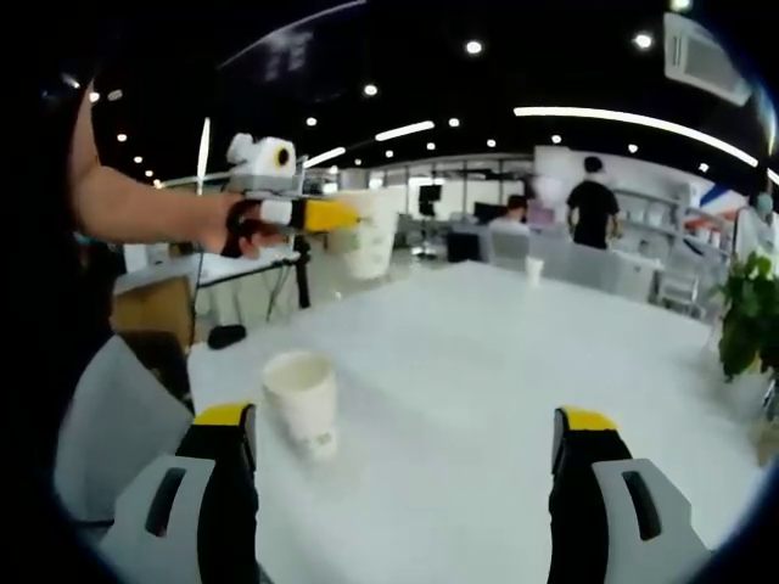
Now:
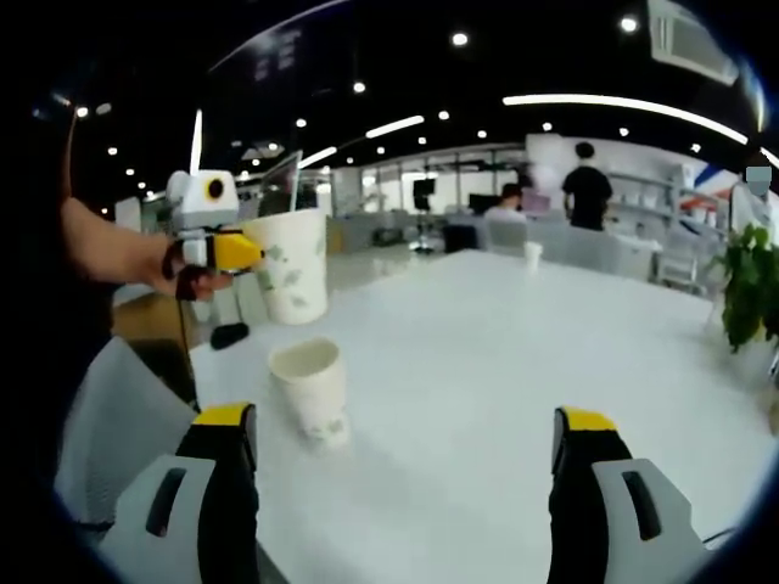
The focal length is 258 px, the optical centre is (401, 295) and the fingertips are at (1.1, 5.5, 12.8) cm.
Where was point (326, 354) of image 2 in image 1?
[317, 371]
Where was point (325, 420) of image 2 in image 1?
[314, 433]
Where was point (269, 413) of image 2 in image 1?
[263, 419]
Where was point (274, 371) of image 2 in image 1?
[266, 383]
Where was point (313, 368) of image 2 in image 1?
[304, 383]
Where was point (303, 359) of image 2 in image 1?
[295, 374]
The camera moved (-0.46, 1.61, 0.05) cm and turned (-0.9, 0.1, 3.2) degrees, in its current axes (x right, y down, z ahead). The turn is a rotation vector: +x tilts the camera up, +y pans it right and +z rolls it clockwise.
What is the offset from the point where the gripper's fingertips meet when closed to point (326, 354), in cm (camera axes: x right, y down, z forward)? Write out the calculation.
In image 1: (317, 371)
Lens distortion: too large to triangulate
Depth: about 25.8 cm
Right of the camera: about -7.9 cm
Down from the camera: about 6.2 cm
Offset = (right, down, depth) - fingertips = (-7.9, 6.2, 25.8) - (1.1, 5.5, 12.8) = (-9.0, 0.7, 13.0) cm
Is that point where the fingertips would close? no
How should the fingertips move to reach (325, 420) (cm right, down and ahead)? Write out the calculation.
In image 1: (314, 433)
Lens distortion: too large to triangulate
Depth: about 22.2 cm
Right of the camera: about -7.4 cm
Down from the camera: about 12.2 cm
Offset = (right, down, depth) - fingertips = (-7.4, 12.2, 22.2) - (1.1, 5.5, 12.8) = (-8.5, 6.7, 9.4) cm
Is that point where the fingertips would close? no
